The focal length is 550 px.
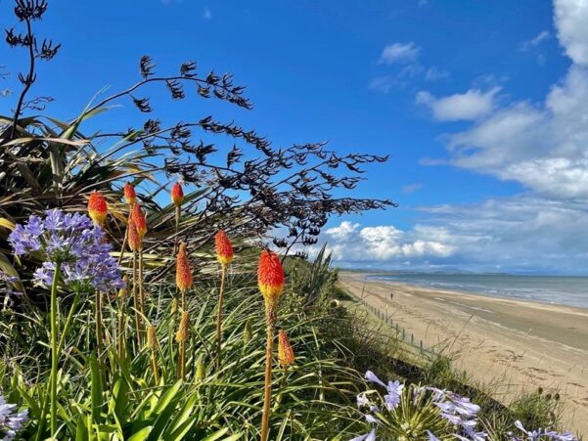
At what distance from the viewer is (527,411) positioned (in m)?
4.57

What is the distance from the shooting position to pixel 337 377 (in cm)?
370

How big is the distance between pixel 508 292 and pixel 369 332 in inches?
1637

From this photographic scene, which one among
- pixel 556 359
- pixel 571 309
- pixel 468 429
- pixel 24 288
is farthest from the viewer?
pixel 571 309

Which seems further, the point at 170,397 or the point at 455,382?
the point at 455,382

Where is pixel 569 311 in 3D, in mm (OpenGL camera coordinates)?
(12667, -4183, -25411)

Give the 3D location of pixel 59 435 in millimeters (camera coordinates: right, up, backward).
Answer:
(-956, -876, -2200)

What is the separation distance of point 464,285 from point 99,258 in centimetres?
6333

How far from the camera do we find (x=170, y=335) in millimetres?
2703

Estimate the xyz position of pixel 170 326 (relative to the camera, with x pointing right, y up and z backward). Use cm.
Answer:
(-63, -54, -275)

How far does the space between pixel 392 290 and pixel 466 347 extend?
21.6m

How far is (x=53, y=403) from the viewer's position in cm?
178

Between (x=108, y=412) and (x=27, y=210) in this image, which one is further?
(x=27, y=210)

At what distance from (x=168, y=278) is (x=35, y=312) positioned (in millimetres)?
1194

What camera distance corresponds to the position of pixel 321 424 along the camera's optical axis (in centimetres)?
251

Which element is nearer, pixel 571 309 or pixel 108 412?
pixel 108 412

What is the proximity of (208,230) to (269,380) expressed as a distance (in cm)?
397

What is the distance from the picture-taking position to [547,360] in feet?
38.4

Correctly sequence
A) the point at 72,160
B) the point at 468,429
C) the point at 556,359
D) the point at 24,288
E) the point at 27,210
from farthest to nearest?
the point at 556,359, the point at 72,160, the point at 27,210, the point at 24,288, the point at 468,429

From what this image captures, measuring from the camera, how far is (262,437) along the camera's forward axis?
165 cm

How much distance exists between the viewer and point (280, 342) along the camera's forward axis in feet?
6.45

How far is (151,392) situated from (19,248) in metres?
0.78

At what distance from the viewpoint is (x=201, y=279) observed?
501cm
